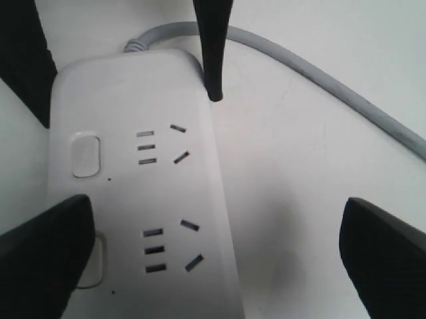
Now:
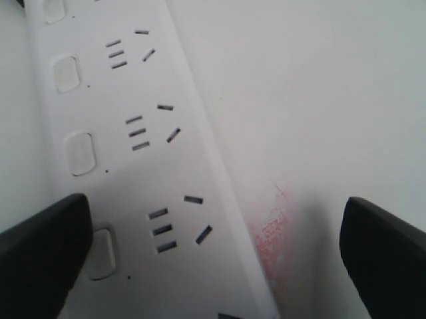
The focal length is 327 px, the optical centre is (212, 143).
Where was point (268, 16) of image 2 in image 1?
[324, 241]
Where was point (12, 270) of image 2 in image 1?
on the gripper
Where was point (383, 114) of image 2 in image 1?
out of view
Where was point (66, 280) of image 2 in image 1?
on the gripper
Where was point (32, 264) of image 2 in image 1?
on the gripper
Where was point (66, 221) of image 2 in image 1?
on the gripper
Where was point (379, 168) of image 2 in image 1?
out of view
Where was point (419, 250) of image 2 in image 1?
on the gripper
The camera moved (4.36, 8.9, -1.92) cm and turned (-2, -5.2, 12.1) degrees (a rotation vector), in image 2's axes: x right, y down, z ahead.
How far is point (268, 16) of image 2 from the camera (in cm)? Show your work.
Same point in image 1: (324, 241)
Lens distortion: small
Corrected for the turn = (324, 241) rotated by (2, 5.2, -12.1) degrees = (375, 203)
Parallax in y = 203 - 16 = 187 px
Pixels from centre = 203 - 143 = 60 px
Depth = (focal length * move down - pixels from centre * move ahead) / parallax = (327 * 8.9 - 60 * (-1.92)) / 187 = (2910.3 - (-115.2)) / 187 = 3025.5 / 187 = 16.2 cm
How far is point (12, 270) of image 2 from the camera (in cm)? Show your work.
Same point in image 1: it moves with the camera, so can't triangulate
Depth by eye ~ 7.6 cm
